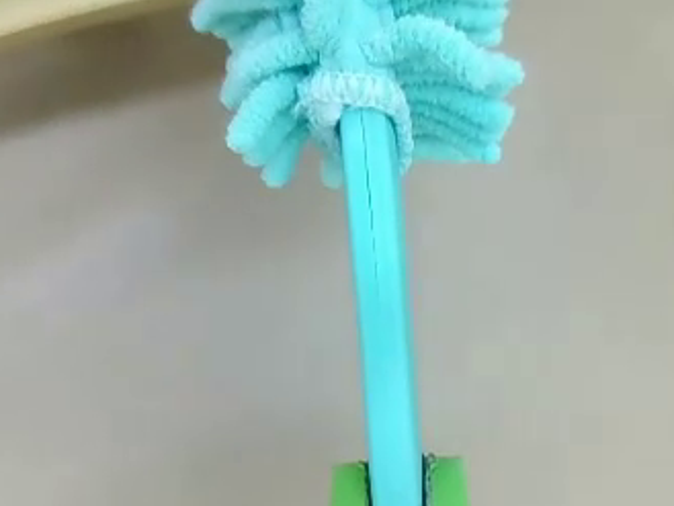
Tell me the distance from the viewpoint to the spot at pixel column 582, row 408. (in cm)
45.9 centimetres
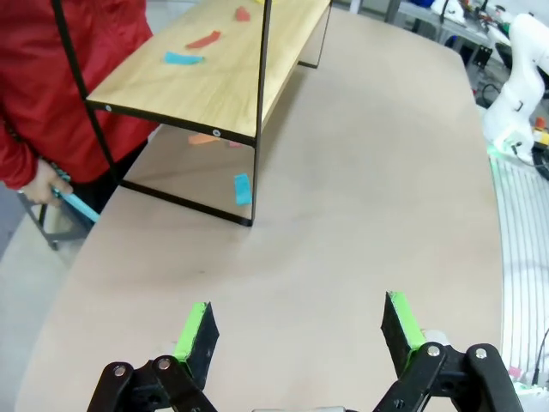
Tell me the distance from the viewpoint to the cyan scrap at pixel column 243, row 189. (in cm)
42.5 centimetres
